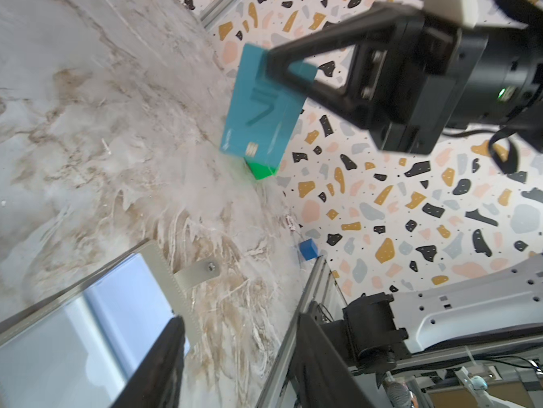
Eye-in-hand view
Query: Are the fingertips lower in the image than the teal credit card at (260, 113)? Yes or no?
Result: Yes
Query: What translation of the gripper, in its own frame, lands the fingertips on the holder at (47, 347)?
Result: 11.7 centimeters left, 7.2 centimeters down, 4.5 centimeters forward
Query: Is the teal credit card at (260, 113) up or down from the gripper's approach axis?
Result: Up
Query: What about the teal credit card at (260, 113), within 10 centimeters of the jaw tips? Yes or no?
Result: No
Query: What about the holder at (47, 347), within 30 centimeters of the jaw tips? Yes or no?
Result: Yes
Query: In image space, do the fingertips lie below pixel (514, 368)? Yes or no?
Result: No
